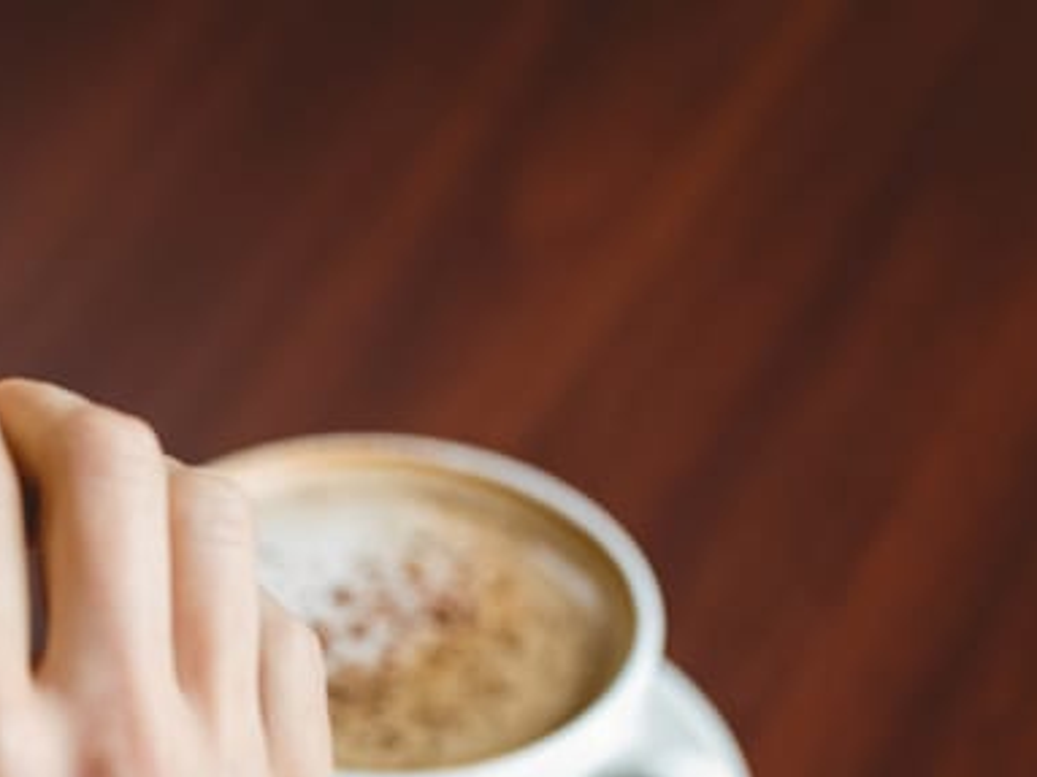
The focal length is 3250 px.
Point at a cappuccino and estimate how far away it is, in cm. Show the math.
Pixel: (434, 605)
Opposite edges: (228, 469), (588, 702)
Size in the image = sqrt((588 - 228)^2 + (702 - 469)^2) = 429 px
Physical size: about 8.9 cm
Distance from the camera = focal length * physical size / size in the image = 3250 * 8.9 / 429 = 67.4 cm
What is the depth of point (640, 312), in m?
0.767
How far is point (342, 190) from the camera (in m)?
0.800
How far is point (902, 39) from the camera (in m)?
0.845
